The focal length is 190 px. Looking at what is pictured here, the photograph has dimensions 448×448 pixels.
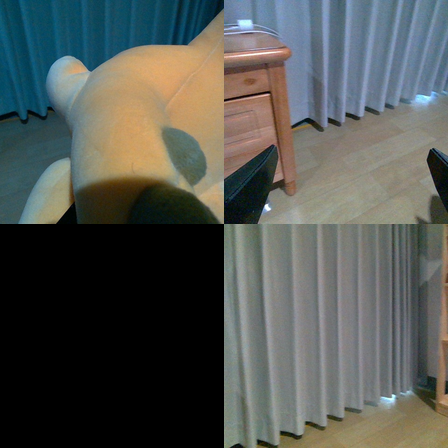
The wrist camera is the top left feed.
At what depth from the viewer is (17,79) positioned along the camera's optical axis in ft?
3.01

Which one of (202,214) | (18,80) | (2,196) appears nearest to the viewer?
(202,214)

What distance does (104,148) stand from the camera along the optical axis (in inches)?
2.53

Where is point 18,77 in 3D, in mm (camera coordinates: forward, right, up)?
(916, -468, 172)

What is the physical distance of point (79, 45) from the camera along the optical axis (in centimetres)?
97.0

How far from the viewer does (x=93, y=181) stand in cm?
6.2

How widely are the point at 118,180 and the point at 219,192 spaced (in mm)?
93

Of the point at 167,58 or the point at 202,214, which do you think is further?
the point at 167,58

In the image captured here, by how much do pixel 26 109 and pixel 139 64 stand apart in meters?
1.02

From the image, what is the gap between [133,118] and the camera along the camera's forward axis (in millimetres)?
70

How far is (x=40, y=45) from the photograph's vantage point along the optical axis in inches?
35.74

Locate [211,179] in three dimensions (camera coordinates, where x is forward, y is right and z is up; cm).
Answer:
(12.7, 6.8, -4.6)

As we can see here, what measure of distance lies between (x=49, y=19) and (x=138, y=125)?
96.9 cm

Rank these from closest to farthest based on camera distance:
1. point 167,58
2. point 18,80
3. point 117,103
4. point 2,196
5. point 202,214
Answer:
point 202,214, point 117,103, point 167,58, point 2,196, point 18,80

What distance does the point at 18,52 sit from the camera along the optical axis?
886 mm

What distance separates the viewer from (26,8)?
0.80 meters

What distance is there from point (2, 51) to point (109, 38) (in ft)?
1.75

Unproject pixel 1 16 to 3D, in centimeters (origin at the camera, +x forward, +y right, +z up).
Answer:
(77.1, -46.8, 40.3)

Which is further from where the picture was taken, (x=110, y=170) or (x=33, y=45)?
(x=33, y=45)

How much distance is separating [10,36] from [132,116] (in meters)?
0.96

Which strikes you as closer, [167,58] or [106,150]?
[106,150]

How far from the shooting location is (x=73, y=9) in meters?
0.89

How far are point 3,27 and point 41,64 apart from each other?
0.22 metres
